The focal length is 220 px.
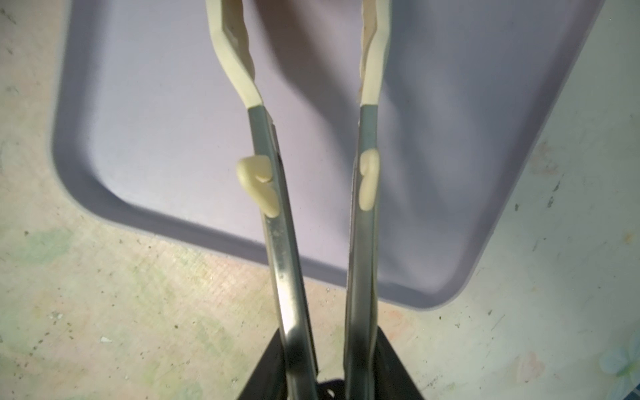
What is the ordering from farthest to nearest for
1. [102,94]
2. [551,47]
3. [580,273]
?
[580,273], [551,47], [102,94]

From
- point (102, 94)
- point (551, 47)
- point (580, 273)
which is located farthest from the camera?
point (580, 273)

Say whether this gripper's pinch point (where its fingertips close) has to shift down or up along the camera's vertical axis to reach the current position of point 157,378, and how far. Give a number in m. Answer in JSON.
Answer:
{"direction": "down", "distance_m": 0.065}

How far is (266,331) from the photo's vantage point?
0.170 metres

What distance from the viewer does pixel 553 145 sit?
0.575 ft

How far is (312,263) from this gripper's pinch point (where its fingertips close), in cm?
6.9

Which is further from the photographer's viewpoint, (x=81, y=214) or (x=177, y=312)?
(x=177, y=312)

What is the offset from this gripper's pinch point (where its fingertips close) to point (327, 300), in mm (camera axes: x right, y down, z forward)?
(3, 15, 79)

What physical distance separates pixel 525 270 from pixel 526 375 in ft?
0.380

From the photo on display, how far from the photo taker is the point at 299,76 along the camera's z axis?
13.3 cm

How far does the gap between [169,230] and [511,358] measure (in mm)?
316

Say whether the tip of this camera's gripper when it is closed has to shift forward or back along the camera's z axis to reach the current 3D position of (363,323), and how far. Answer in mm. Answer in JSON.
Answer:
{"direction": "back", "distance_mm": 21}

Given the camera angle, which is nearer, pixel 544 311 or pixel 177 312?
pixel 177 312

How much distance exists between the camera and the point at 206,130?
5.20 inches

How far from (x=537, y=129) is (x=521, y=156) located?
2.1 cm

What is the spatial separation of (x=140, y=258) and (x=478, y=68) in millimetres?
250

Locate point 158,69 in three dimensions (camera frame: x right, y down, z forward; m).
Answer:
(-0.090, -0.071, 0.122)

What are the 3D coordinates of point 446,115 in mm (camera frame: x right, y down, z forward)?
(82, -60, 154)

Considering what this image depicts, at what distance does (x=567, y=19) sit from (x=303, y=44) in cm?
18.0

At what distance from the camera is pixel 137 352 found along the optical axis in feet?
0.517

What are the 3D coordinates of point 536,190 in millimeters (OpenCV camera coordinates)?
(170, -15, 182)

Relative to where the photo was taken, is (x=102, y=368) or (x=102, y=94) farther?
(x=102, y=368)

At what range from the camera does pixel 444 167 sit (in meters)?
0.162

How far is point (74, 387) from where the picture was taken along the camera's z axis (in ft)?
0.511

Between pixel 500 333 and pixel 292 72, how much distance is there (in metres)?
0.271

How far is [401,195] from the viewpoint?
0.528ft

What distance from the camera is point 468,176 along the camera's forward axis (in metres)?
0.167
